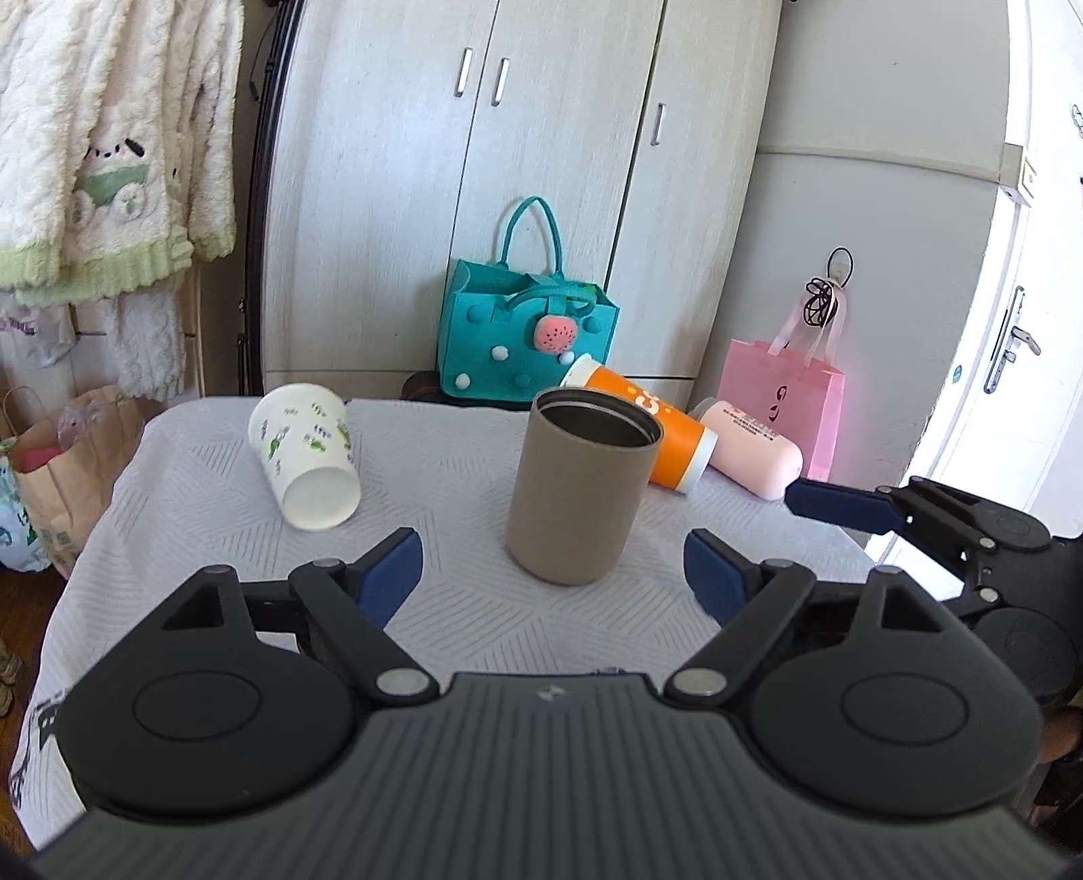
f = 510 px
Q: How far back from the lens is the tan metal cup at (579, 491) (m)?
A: About 0.257 metres.
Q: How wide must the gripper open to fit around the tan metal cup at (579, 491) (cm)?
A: About 6.9 centimetres.
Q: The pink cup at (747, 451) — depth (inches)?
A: About 16.9 inches.
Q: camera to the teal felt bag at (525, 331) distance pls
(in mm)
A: About 809 millimetres.
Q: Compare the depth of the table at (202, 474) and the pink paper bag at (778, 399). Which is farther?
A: The pink paper bag.
